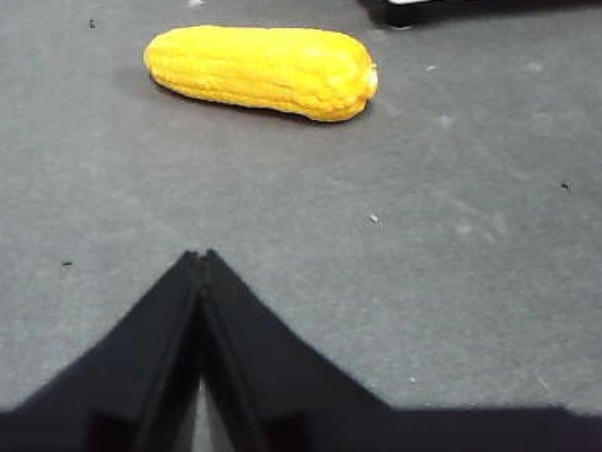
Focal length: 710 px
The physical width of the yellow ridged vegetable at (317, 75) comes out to 42 mm.
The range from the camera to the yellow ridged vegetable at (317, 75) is 349 mm.
